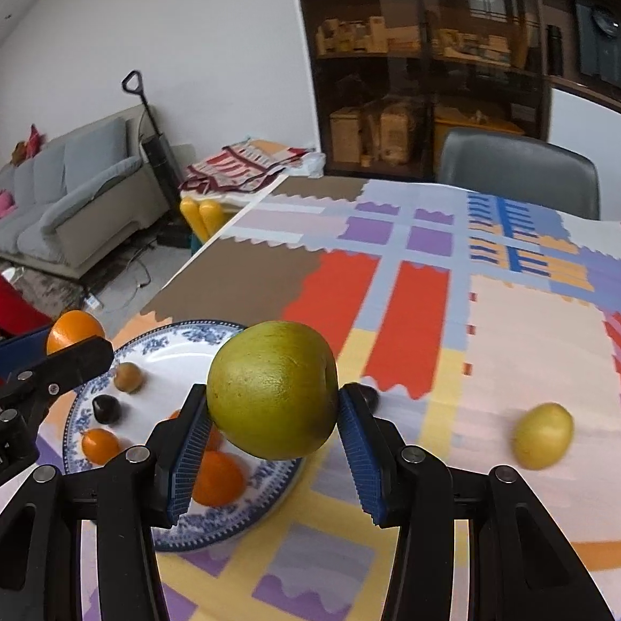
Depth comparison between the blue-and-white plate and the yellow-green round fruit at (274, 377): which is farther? blue-and-white plate
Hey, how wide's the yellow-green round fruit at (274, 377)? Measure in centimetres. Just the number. 4.2
